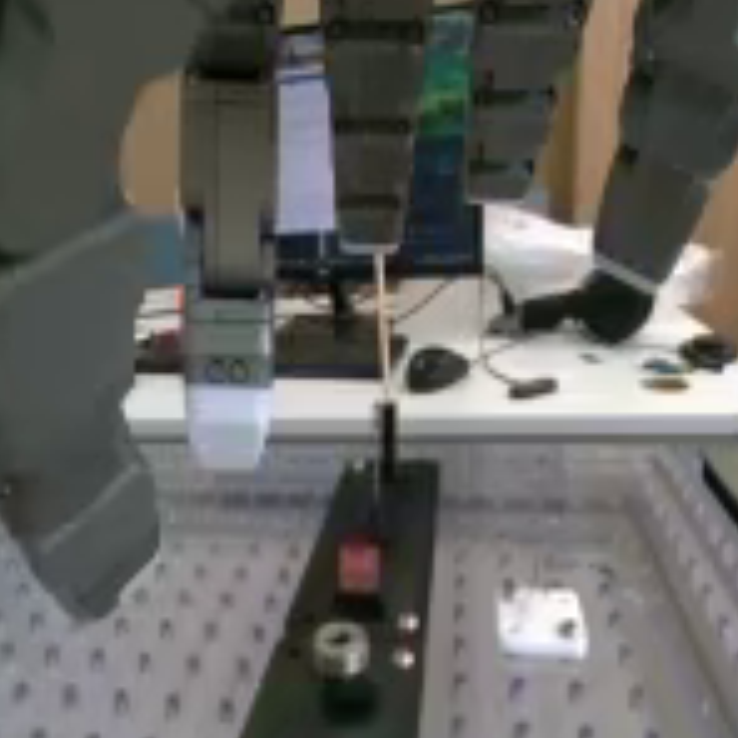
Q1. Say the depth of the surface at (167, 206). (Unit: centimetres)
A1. 283.6 cm

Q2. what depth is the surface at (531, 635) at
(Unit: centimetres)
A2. 30.4 cm

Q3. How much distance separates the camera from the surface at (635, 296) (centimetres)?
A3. 104.8 cm

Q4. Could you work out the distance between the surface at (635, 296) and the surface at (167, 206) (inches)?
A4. 87.2 in

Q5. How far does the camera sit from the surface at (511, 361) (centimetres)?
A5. 100.6 cm

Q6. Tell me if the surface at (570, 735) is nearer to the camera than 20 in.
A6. yes

